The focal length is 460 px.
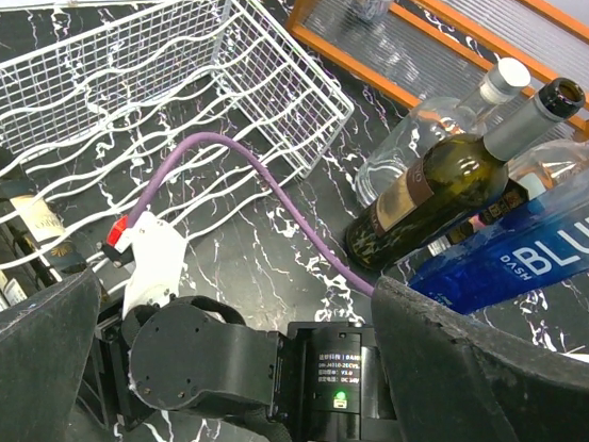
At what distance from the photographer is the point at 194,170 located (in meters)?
0.55

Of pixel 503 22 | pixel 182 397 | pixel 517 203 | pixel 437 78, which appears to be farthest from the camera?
pixel 437 78

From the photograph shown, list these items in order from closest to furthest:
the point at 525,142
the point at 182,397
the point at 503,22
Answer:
the point at 182,397 < the point at 525,142 < the point at 503,22

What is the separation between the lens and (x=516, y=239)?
0.43 metres

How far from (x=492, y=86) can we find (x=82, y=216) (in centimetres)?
42.8

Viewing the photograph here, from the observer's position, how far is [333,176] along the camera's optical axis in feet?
2.03

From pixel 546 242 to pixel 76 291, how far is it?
1.296 ft

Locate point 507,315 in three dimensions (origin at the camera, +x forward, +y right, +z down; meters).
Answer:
(0.617, 0.267, 0.120)

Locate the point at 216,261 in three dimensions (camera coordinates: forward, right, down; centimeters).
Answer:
(51.1, -8.8, 4.5)

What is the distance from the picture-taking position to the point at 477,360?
8.6cm

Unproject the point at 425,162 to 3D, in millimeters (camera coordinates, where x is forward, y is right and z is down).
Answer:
(434, 117, -53)

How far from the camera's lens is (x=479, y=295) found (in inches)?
19.69

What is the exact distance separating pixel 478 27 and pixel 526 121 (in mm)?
284

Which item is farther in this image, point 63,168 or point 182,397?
point 63,168

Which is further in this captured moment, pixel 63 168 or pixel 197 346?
pixel 63 168

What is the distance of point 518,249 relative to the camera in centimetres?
43.5

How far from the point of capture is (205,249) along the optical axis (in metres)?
0.51

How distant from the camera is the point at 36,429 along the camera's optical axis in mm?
98

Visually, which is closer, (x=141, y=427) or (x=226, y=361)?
(x=226, y=361)

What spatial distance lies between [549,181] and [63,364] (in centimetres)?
46.1

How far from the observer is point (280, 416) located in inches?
10.59

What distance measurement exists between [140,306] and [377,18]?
2.077 ft

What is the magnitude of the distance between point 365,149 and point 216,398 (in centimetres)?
48.0
